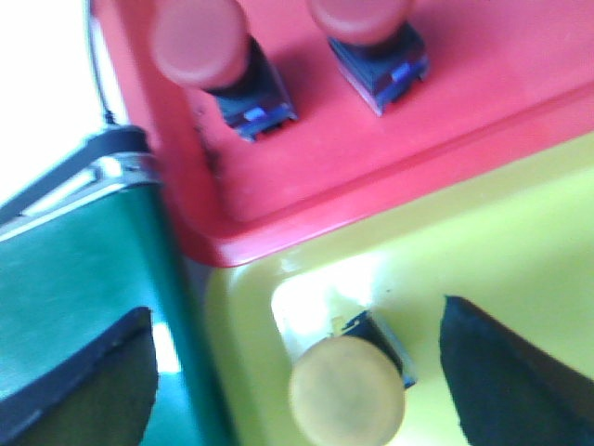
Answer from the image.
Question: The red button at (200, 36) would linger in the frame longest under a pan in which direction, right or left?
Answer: Left.

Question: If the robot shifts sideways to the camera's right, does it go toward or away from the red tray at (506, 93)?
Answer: Toward.

